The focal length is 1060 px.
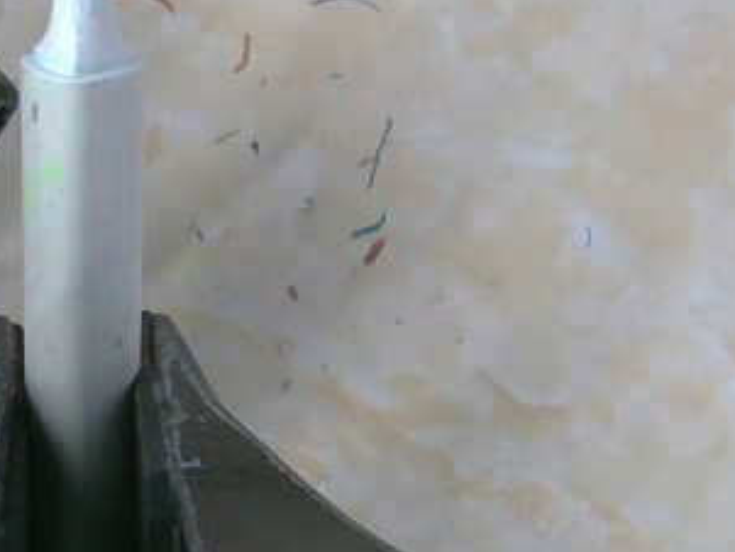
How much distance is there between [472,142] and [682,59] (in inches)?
2.77

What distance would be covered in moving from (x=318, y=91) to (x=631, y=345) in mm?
120

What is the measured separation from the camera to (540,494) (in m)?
0.319

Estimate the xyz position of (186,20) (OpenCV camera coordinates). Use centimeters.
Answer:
(-6.0, -8.6, 34.7)

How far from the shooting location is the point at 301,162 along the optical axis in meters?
0.337

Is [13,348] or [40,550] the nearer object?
[40,550]

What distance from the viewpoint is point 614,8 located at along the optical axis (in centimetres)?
35.7

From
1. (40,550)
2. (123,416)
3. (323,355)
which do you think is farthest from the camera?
(323,355)

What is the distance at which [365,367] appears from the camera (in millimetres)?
324

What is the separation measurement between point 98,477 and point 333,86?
250 millimetres

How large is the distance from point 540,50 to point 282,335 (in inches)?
4.87

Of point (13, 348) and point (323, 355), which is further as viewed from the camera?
point (323, 355)

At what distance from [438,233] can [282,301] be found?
0.170 feet

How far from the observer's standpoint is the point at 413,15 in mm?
353

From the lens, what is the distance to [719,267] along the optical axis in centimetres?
33.9

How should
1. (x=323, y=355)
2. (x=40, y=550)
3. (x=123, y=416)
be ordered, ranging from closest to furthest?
(x=40, y=550) → (x=123, y=416) → (x=323, y=355)

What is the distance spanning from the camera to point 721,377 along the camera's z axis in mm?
331

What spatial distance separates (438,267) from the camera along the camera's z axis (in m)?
0.332

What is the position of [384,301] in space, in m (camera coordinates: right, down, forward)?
(0.004, 0.007, 0.329)

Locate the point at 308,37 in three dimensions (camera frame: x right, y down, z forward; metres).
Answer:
(-0.019, -0.078, 0.348)

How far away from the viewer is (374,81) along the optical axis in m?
0.346

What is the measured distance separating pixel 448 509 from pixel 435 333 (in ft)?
0.165
